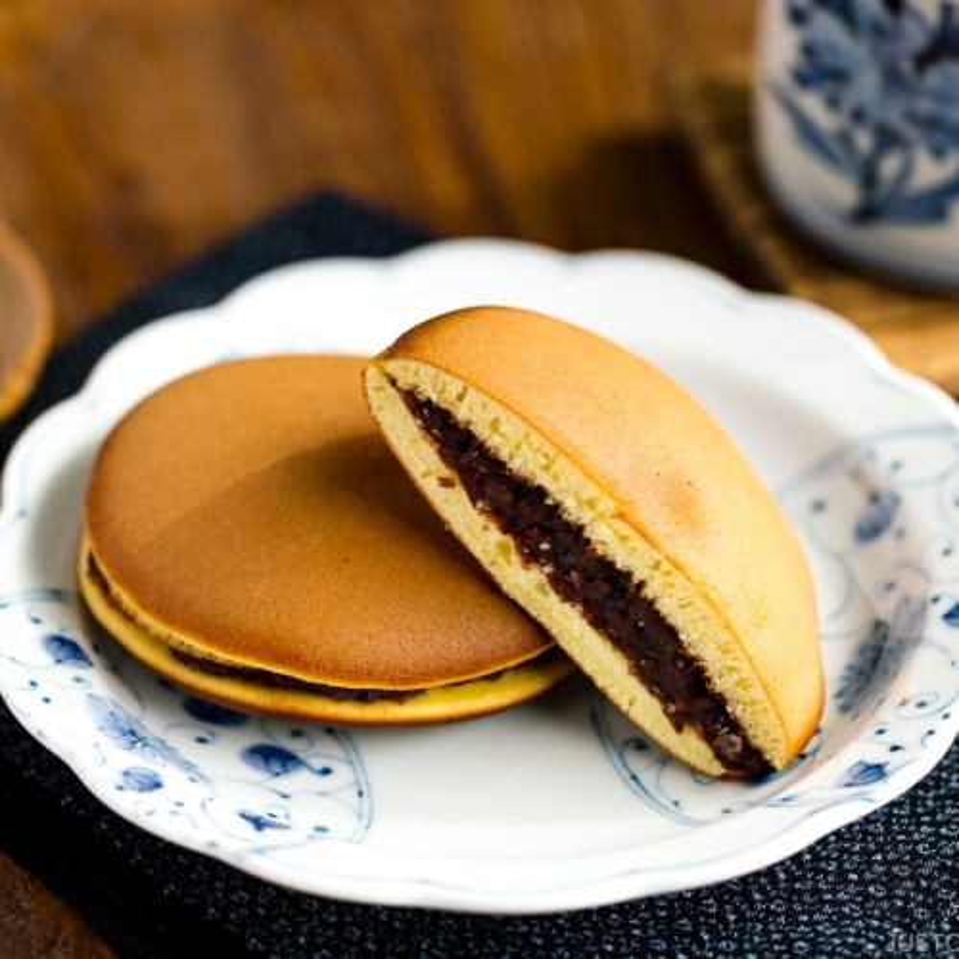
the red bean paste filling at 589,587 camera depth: 34.7 centimetres.
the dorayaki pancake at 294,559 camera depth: 34.9 centimetres.
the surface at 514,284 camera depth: 44.9 centimetres.
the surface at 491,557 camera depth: 35.3 centimetres.
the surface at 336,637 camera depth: 34.1 centimetres.
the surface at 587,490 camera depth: 33.7 centimetres.
